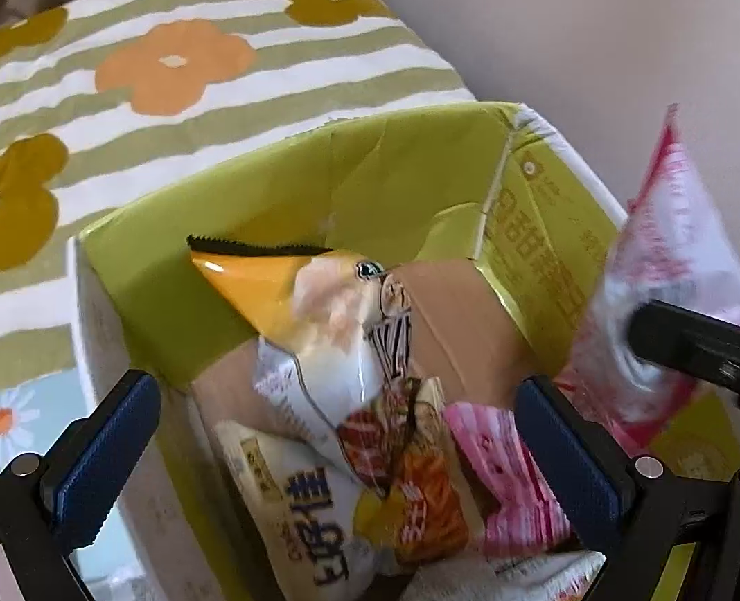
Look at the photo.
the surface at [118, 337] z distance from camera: 15.7 cm
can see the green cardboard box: YES
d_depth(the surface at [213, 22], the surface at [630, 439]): 56.6 cm
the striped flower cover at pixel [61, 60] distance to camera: 57.0 cm
